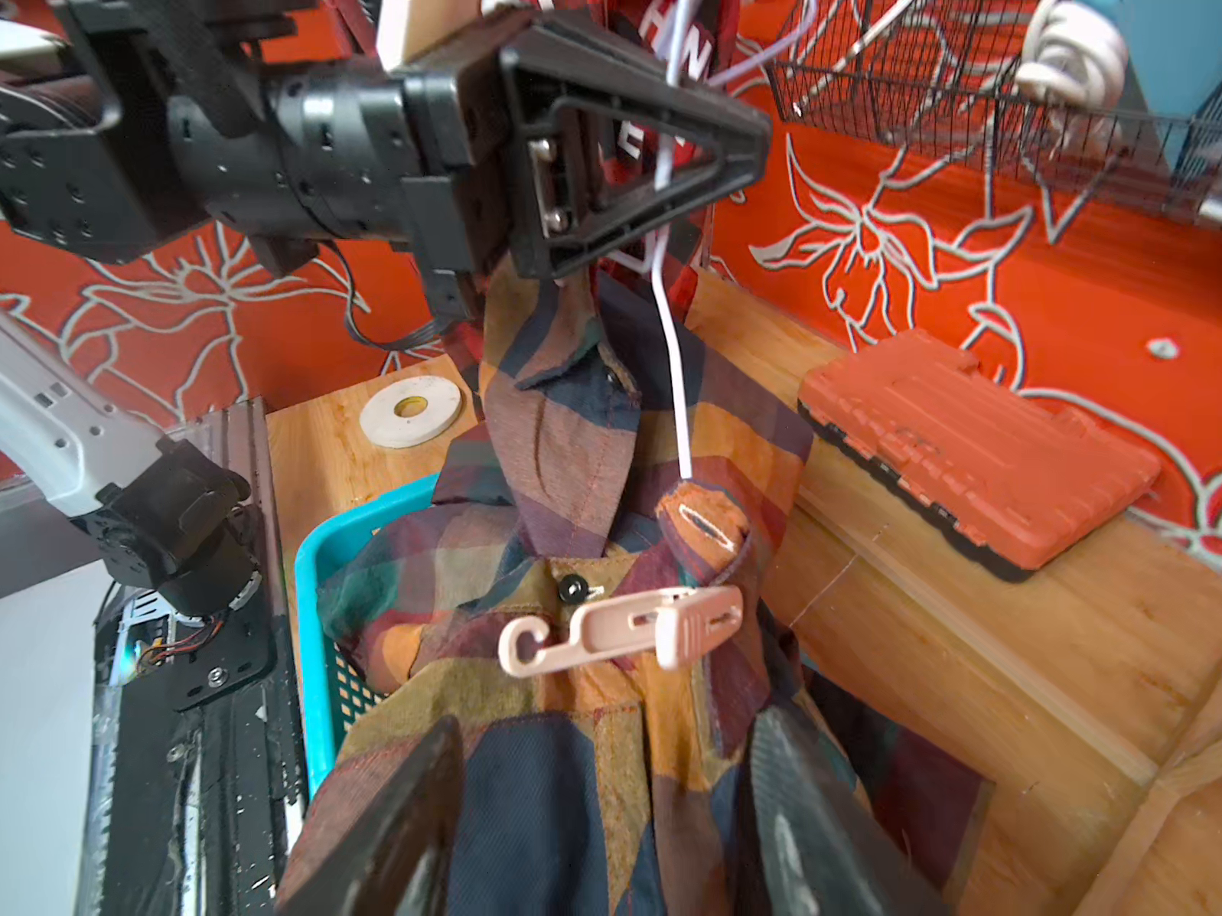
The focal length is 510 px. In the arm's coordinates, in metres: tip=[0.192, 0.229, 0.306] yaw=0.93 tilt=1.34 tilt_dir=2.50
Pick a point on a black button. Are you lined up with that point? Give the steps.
Black button: pixel (570, 589)
Going straight down, the gripper lands at: (620, 865)
Offset right in the picture ≈ -0.020 m
Offset up in the picture ≈ 0.091 m
Picture right, in the arm's axes = (cos(yaw), sin(yaw)) = (cos(0.93), sin(0.93)) = (0.598, 0.802)
Picture up, in the arm's axes = (-sin(yaw), cos(yaw)) = (-0.802, 0.598)
Move = offset right · picture right + offset up · picture up = -0.020 · (0.598, 0.802) + 0.091 · (-0.802, 0.598) = (-0.085, 0.038) m
Goal = tip + move = (0.192, 0.229) + (-0.085, 0.038) = (0.107, 0.267) m
Distance to move = √((-0.085)² + 0.038²) = 0.093 m
Lined up (within 0.02 m)? 0.093 ≥ 0.02, so no
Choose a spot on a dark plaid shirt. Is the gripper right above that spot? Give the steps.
Dark plaid shirt: pixel (554, 793)
Going straight down, the gripper lands at: (620, 865)
Offset right in the picture ≈ -0.019 m
Offset up in the picture ≈ 0.015 m
Picture right, in the arm's axes = (cos(yaw), sin(yaw)) = (cos(0.93), sin(0.93)) = (0.598, 0.802)
Picture up, in the arm's axes = (-sin(yaw), cos(yaw)) = (-0.802, 0.598)
Move = offset right · picture right + offset up · picture up = -0.019 · (0.598, 0.802) + 0.015 · (-0.802, 0.598) = (-0.023, -0.006) m
Goal = tip + move = (0.192, 0.229) + (-0.023, -0.006) = (0.169, 0.223) m
Distance to move = √((-0.023)² + (-0.006)²) = 0.024 m
Lined up (within 0.02 m)? 0.024 ≥ 0.02, so no
